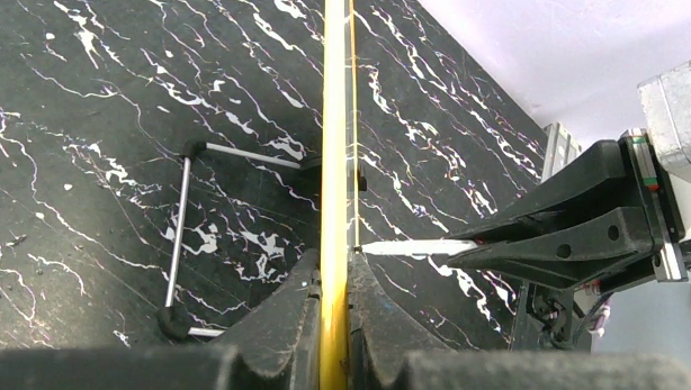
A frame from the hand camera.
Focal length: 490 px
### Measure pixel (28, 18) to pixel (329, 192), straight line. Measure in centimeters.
About 35cm, straight-line.

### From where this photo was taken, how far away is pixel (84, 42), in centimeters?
The depth is 38cm.

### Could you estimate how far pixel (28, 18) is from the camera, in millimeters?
Estimated at 360mm.

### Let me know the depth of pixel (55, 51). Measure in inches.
Its depth is about 14in.

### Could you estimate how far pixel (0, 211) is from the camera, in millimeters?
Close to 295mm.

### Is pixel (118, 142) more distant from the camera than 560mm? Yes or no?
No

